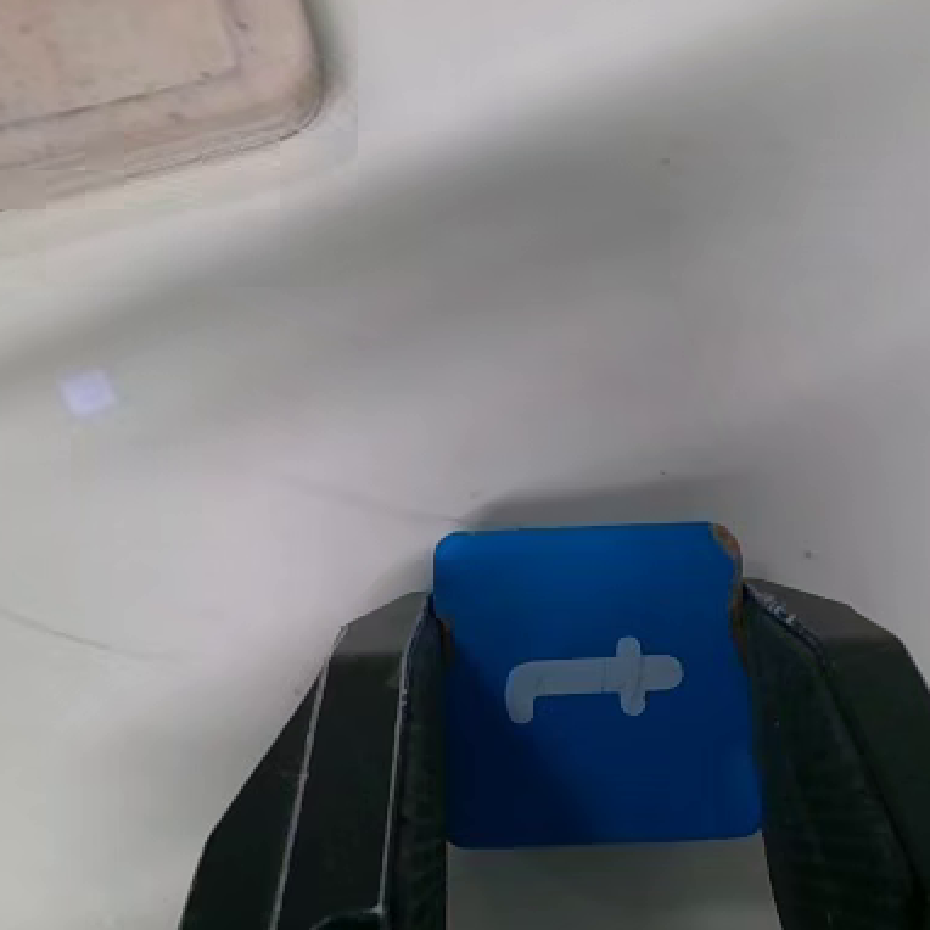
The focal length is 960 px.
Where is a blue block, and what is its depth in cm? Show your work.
Location: (597, 716)
Edges: (586, 530), (606, 841)
Span in the image = sqrt((606 - 586)^2 + (841 - 530)^2) = 312 px
True span: about 3.0 cm
Distance from the camera = focal length * true span / span in the image = 960 * 3.0 / 312 = 9.2 cm
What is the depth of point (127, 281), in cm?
11.4
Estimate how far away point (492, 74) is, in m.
0.124
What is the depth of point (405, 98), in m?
0.122
